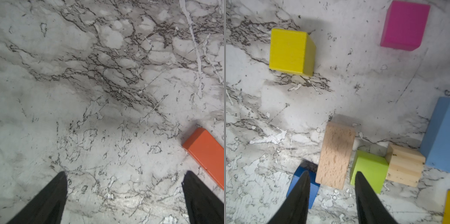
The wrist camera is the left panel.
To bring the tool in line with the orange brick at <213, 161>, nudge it right.
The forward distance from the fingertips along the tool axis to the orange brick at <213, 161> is 5.0 centimeters.
